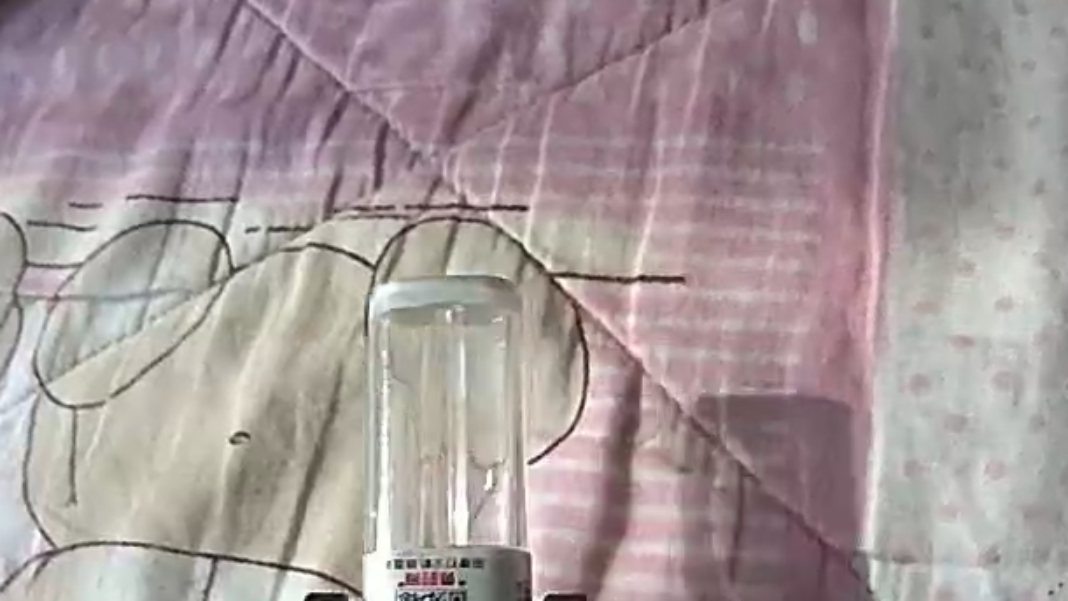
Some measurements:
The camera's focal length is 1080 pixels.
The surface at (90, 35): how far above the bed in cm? around 0.0 cm
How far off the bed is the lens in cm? around 15.0 cm
